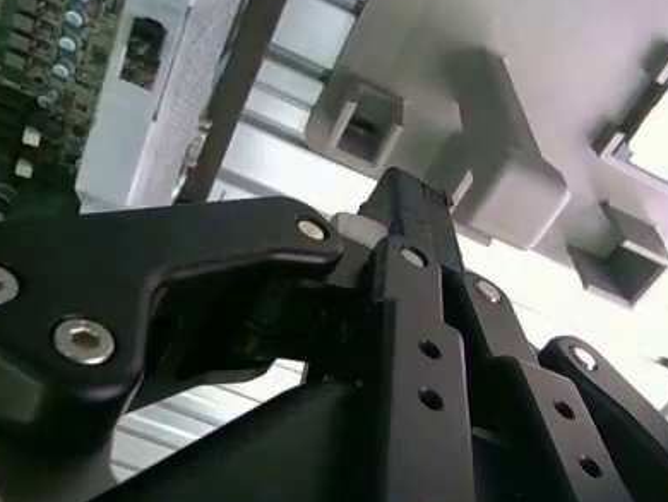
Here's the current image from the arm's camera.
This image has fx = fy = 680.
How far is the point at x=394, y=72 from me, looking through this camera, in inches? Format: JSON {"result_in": 13.8}
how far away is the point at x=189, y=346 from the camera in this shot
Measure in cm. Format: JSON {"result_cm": 10.3}
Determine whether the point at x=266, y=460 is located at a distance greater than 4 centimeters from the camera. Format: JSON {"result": true}
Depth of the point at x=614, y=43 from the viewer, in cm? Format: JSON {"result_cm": 33.2}
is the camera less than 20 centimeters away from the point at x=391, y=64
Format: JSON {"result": false}
